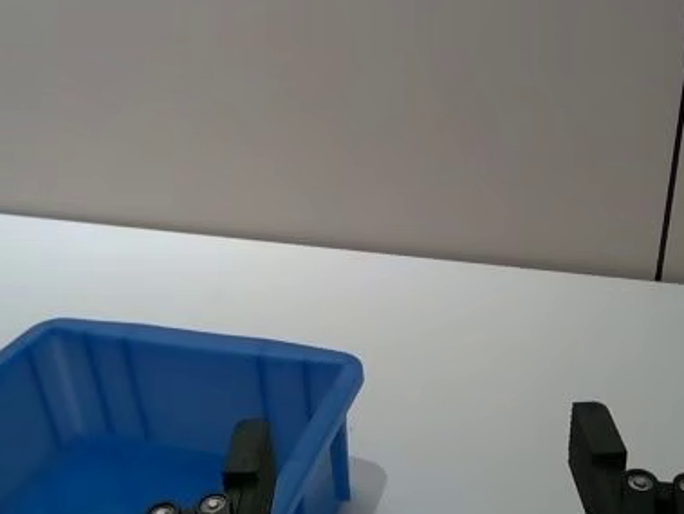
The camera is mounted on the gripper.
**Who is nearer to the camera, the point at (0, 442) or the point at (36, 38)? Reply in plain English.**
Of the point at (0, 442) and the point at (36, 38), nearest the camera position is the point at (0, 442).

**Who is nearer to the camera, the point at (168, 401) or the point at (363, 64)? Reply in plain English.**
Of the point at (168, 401) and the point at (363, 64), nearest the camera position is the point at (168, 401).

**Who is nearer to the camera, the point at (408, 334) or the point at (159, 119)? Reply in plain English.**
Of the point at (408, 334) and the point at (159, 119), nearest the camera position is the point at (408, 334).

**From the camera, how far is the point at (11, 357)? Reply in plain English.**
The z-distance from the camera to the point at (11, 357) is 35.2 cm.

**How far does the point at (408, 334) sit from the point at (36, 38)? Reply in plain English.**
The distance from the point at (36, 38) to the point at (408, 334) is 38.7 cm.

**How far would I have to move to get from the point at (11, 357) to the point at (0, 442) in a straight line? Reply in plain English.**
From the point at (11, 357) to the point at (0, 442) it is 4.0 cm.

